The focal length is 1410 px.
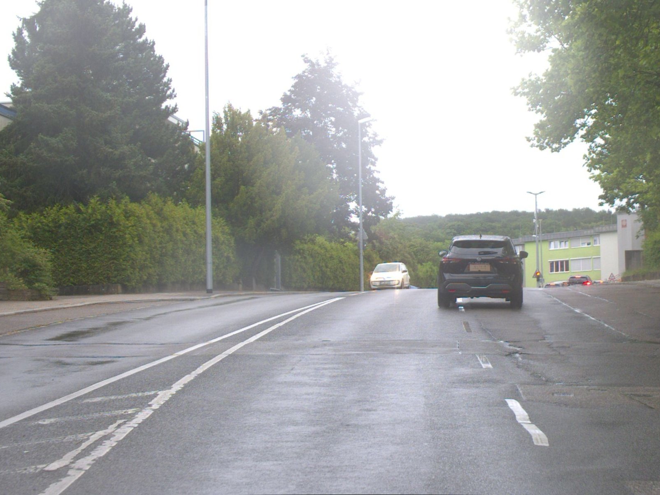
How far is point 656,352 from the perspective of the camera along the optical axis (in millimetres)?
18840

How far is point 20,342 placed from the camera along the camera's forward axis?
21238mm

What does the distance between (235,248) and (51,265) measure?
2229cm

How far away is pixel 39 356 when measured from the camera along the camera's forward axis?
61.6 ft

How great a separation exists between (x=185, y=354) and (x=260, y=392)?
4.66 meters

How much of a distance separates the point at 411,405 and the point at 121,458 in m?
3.71

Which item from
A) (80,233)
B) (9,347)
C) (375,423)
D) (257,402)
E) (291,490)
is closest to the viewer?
(291,490)

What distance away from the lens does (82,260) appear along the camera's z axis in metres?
44.6

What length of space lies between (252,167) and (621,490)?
54.9m

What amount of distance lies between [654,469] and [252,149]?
177 ft

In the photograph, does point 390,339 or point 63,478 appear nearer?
point 63,478

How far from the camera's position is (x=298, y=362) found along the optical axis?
17.2m

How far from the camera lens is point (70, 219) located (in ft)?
147

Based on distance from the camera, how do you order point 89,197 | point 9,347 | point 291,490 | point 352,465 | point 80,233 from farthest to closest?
point 89,197
point 80,233
point 9,347
point 352,465
point 291,490

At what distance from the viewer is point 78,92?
4800 centimetres

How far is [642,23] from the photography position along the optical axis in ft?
81.1

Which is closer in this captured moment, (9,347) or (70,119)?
(9,347)

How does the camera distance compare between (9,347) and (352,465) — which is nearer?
(352,465)

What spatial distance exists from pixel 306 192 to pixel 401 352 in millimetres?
46478

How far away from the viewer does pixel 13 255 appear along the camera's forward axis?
36.4 metres

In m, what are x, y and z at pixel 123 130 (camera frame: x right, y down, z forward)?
(-7.05, -3.98, 48.44)

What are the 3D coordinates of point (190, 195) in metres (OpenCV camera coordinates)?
(-5.97, -2.22, 60.54)

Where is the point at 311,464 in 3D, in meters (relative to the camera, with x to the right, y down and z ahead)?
(-0.12, 1.42, 9.32)
